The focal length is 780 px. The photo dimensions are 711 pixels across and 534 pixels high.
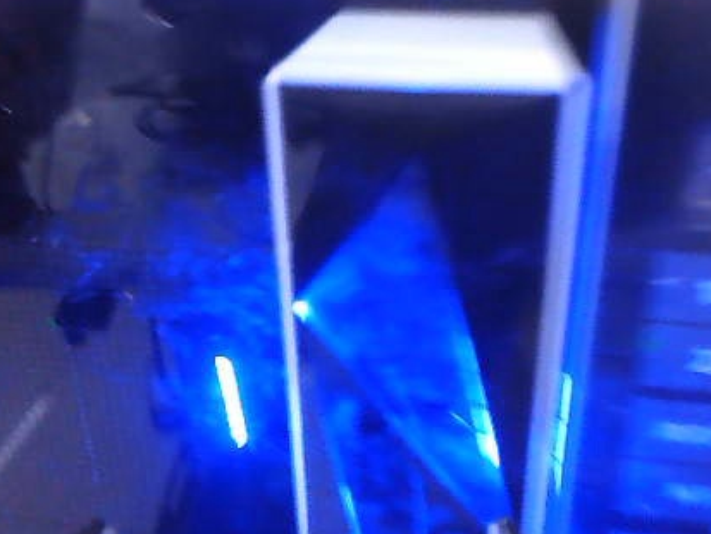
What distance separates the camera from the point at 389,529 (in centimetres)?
11.9

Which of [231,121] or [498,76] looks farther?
[231,121]

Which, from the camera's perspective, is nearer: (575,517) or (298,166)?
(298,166)

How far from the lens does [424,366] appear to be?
0.10 metres

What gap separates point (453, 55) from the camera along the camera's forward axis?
93 millimetres

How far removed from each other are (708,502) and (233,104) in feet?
0.38

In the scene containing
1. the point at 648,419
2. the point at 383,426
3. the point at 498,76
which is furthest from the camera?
the point at 648,419

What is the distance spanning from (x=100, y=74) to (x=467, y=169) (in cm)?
6.9

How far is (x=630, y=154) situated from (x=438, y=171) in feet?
0.15

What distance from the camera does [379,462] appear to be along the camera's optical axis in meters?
0.11

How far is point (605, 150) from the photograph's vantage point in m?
0.12

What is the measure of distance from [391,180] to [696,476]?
9.6 cm

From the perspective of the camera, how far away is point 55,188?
13.9 centimetres

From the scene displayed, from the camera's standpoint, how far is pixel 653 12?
0.11 meters

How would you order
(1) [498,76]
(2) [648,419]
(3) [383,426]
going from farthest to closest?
(2) [648,419] → (3) [383,426] → (1) [498,76]

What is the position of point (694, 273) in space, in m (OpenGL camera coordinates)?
(0.056, -0.001, -0.128)

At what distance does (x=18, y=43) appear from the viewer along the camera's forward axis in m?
0.13

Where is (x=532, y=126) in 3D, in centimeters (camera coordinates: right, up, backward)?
(2.0, 1.5, -8.5)

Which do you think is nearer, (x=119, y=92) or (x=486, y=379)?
(x=486, y=379)

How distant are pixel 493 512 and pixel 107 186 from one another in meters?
0.08

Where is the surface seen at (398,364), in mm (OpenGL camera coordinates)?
(6, -13, -103)

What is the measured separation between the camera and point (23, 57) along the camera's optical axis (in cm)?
12.7

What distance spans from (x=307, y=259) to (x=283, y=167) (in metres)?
0.01
